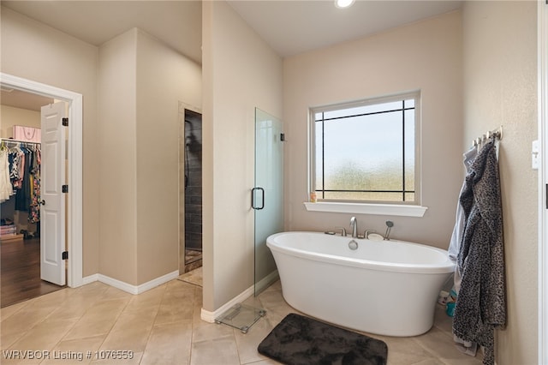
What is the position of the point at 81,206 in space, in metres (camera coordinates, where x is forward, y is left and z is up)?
(2.80, 2.20, -0.28)

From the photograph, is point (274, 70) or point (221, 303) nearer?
point (221, 303)

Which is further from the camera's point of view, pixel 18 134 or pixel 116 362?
pixel 18 134

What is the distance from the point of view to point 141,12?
2396 millimetres

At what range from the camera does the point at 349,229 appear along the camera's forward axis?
2822mm

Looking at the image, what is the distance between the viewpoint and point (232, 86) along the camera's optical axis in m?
2.35

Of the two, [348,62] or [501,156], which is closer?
[501,156]

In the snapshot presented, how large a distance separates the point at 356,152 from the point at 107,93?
303 centimetres

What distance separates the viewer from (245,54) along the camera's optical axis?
2.54 meters

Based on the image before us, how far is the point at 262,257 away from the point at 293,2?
2557 millimetres

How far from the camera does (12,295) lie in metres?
2.50

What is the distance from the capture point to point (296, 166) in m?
3.15

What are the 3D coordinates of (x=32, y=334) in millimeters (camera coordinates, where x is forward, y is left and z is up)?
(1889, 1869, -1174)

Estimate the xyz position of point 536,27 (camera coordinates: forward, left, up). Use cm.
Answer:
(110, -118, 70)

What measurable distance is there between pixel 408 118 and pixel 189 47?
2.70 metres

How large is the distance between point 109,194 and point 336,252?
2692 mm

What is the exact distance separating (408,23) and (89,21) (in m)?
3.29

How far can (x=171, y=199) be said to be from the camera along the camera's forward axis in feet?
9.89

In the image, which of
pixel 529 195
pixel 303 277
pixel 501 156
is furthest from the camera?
pixel 303 277

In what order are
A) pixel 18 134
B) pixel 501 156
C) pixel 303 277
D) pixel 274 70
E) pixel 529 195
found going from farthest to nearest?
1. pixel 18 134
2. pixel 274 70
3. pixel 303 277
4. pixel 501 156
5. pixel 529 195

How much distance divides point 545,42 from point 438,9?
175cm

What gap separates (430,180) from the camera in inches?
97.3

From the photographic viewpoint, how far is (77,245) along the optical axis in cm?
277
